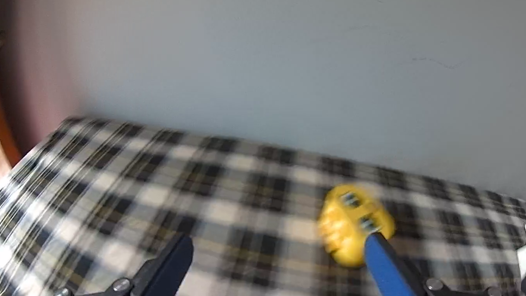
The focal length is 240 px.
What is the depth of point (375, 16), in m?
0.191
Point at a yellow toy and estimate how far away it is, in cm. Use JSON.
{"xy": [350, 214], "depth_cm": 16.8}
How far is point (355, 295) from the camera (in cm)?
14.7
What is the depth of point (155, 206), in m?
0.187
